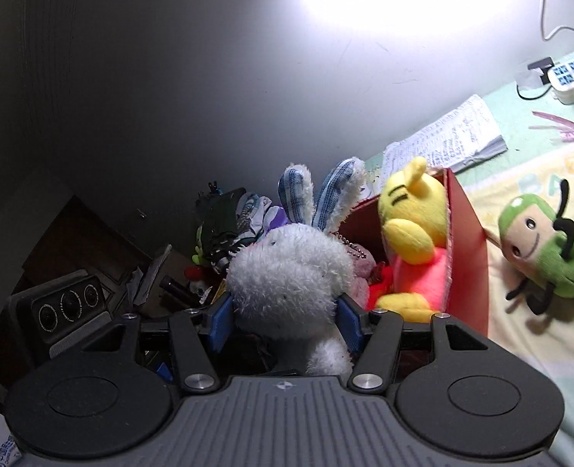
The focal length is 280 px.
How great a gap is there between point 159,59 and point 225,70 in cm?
26.3

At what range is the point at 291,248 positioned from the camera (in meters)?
0.135

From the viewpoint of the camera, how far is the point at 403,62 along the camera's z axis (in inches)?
20.33

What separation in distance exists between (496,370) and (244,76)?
32.44 inches

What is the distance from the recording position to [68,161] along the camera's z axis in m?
1.677

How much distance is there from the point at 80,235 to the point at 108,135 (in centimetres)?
146.9

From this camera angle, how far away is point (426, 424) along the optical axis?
42 mm

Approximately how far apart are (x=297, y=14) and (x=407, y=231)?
1.910 feet

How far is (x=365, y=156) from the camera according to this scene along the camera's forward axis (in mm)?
769

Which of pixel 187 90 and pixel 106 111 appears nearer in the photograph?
pixel 187 90

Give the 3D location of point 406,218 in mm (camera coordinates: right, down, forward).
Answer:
(104, -12, 236)

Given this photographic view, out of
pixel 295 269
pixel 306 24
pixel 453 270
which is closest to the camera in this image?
pixel 295 269

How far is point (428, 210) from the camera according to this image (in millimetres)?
232

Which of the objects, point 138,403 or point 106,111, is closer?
point 138,403

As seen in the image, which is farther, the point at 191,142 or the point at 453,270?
the point at 191,142

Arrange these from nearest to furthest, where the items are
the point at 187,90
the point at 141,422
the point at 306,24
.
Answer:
the point at 141,422
the point at 306,24
the point at 187,90

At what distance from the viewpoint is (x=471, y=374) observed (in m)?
0.052

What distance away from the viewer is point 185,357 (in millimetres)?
65

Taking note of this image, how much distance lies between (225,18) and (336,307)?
757 millimetres

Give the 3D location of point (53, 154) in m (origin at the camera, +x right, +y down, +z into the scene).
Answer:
(-1.918, -0.636, 1.706)

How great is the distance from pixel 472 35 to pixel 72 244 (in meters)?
2.932

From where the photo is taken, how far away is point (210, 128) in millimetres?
918

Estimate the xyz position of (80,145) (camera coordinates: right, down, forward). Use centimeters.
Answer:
(-130.7, -54.5, 140.6)
